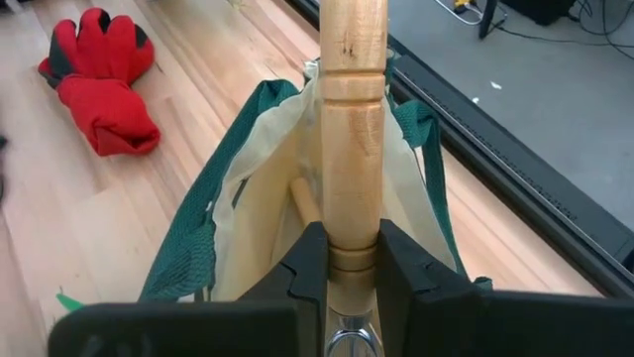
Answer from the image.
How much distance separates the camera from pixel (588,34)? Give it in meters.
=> 1.888 m
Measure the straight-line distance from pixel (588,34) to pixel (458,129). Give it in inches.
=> 90.0 in
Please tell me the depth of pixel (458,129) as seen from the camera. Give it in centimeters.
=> 34.1 cm
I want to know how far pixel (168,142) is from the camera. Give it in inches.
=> 12.9 in
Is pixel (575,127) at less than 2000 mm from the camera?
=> Yes
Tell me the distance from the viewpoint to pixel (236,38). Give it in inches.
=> 16.2 in
